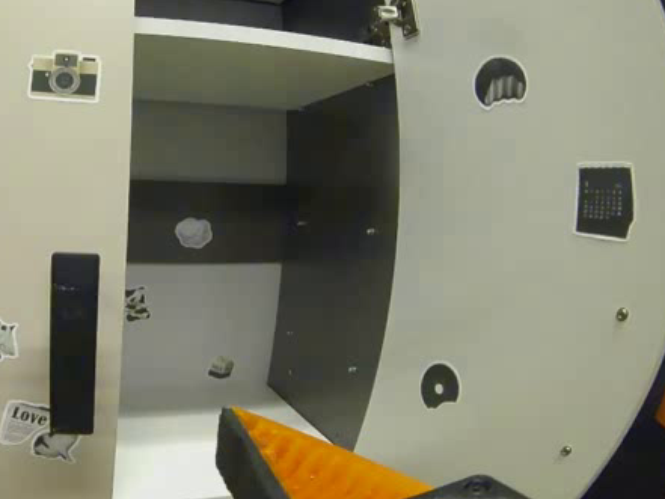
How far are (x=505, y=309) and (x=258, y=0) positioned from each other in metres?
0.56

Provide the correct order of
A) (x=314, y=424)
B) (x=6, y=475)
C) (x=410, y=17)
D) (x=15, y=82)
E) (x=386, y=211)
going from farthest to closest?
(x=314, y=424) → (x=386, y=211) → (x=410, y=17) → (x=6, y=475) → (x=15, y=82)

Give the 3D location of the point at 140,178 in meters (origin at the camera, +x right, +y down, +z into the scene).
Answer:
(-0.245, -0.104, 0.579)

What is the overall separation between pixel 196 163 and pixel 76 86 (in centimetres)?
34.0

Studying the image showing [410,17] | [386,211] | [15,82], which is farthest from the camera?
[386,211]

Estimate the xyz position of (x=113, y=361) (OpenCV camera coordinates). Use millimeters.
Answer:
(-148, 95, 312)

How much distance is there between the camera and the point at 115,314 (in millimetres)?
306

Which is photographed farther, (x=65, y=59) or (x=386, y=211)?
(x=386, y=211)

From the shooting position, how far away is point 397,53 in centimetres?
41.5

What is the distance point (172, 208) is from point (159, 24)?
1.096 feet

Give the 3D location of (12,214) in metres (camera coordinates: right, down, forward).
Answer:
(-0.205, -0.022, 0.262)

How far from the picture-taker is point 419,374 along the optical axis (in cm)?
41.0

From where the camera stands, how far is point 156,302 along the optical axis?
624mm

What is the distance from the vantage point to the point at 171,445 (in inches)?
19.70

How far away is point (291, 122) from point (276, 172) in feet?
0.27

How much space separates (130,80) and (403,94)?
0.801ft

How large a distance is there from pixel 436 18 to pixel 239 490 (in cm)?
39.0

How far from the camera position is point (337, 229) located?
56.6 centimetres

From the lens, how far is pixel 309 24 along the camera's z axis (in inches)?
22.38

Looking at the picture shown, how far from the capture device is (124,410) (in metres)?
0.56

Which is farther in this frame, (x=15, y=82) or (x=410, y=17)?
(x=410, y=17)

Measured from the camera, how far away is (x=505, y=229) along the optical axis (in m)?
0.33
